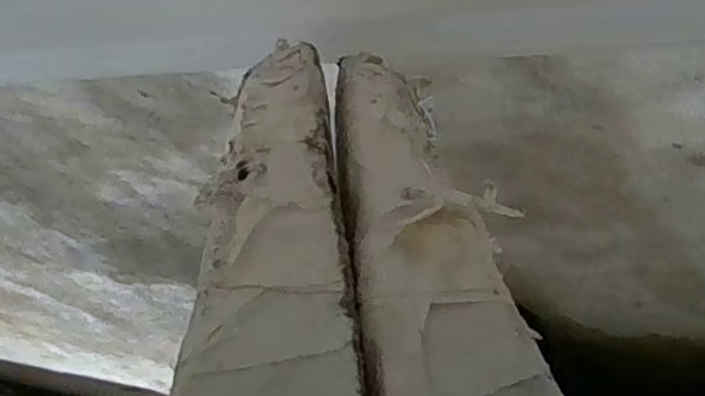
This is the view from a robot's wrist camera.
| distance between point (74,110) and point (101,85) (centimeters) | 3.5 |
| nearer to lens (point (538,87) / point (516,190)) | point (538,87) |
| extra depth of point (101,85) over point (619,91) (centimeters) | 6.2 |
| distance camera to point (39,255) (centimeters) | 52.8 |
